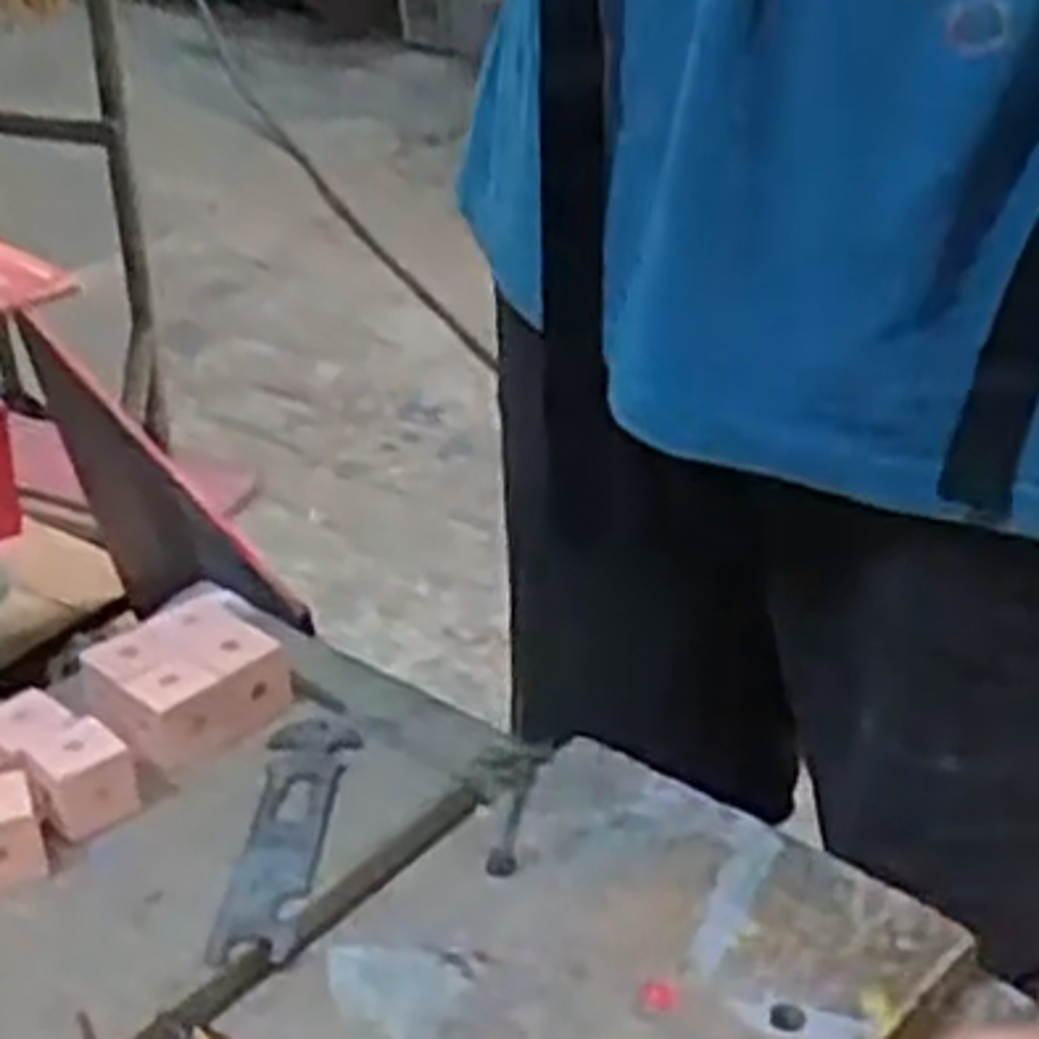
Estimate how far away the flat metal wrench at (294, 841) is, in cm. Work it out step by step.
Edges: (311, 715), (224, 964)
Physical span parallel to the image plane ≈ 9.8 cm
Apparent span = sqrt((311 - 224)^2 + (964 - 715)^2) = 264 px
Focal length ≈ 1740 px
Distance = focal length * physical span / apparent span = 1740 * 9.8 / 264 = 64.6 cm
